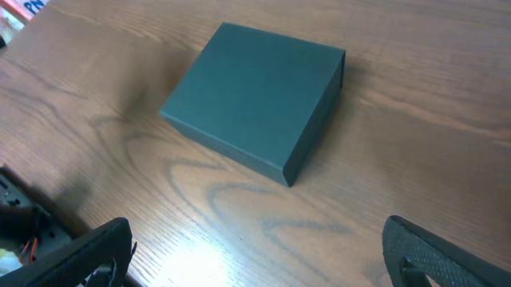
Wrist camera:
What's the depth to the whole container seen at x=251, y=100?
about 335 millimetres
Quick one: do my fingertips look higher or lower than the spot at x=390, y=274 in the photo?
higher
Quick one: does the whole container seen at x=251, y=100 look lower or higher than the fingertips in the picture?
higher
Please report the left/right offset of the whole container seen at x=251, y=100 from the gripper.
left 3 millimetres
